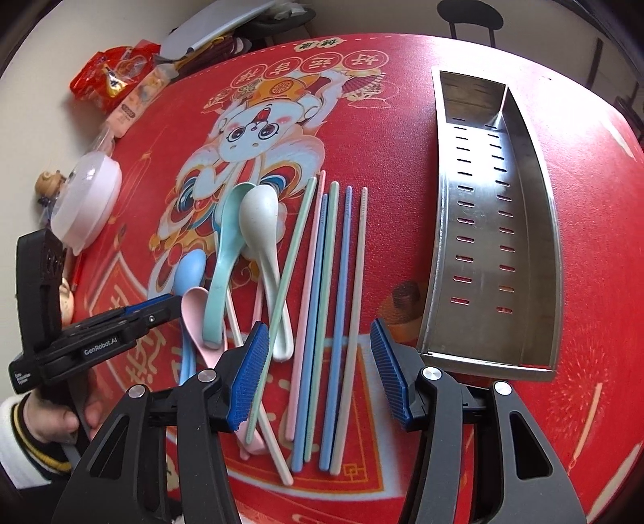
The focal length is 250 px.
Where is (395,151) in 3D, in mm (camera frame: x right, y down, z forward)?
(72, -108, 206)

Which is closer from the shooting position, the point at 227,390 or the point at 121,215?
the point at 227,390

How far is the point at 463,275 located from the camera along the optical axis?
15.7 centimetres

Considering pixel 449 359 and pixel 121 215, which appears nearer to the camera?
pixel 449 359

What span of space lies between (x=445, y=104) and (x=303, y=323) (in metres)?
0.275

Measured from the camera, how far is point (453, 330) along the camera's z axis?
148mm

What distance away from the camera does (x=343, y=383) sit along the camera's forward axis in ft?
0.507

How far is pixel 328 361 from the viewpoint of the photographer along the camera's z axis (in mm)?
165

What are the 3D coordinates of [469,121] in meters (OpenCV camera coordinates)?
(0.161, -0.156, 0.194)

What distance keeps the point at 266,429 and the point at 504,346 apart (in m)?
0.184

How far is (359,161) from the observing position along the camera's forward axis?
213 millimetres

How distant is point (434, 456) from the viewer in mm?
41

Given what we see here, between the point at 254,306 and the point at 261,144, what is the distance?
18.7 cm

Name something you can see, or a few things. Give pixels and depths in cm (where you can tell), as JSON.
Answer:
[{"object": "steel tray", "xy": [535, 226]}, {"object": "spoons", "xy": [256, 226], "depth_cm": 19.1}]

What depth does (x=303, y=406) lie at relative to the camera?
0.513 ft

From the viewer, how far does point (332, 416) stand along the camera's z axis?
0.490 ft

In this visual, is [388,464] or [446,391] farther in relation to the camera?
[388,464]

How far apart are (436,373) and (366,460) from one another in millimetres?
120
